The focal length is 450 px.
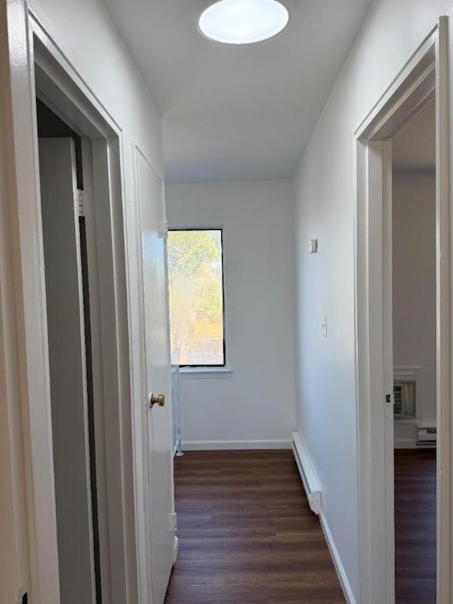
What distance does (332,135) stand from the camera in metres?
2.22

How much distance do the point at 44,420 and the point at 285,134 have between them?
2449mm

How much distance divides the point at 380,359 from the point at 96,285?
3.57 feet

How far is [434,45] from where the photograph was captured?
105 centimetres

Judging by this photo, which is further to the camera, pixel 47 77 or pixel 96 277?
pixel 96 277

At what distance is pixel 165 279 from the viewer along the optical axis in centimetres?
241

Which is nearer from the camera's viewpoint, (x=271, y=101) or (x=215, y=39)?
(x=215, y=39)

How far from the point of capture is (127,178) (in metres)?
1.65

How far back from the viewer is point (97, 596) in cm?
161

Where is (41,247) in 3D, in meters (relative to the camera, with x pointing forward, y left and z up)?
(0.88, 0.36, 0.11)

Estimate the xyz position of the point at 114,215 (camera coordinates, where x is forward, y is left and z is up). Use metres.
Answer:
(1.55, 0.38, 0.29)

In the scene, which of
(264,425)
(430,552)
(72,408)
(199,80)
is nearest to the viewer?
(72,408)

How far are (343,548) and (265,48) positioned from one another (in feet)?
7.28

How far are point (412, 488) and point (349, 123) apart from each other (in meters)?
2.64

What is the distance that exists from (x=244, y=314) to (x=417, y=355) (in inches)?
63.9

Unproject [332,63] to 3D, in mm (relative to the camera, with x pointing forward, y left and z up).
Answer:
(1899, -437, 979)

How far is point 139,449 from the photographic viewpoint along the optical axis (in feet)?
5.65

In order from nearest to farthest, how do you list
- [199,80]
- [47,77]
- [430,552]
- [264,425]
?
[47,77] < [199,80] < [430,552] < [264,425]

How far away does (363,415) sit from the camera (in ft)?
5.81

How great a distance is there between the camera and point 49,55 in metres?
1.02

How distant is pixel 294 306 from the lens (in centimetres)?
408

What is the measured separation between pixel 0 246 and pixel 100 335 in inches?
37.0

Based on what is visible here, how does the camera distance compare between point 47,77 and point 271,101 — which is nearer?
point 47,77
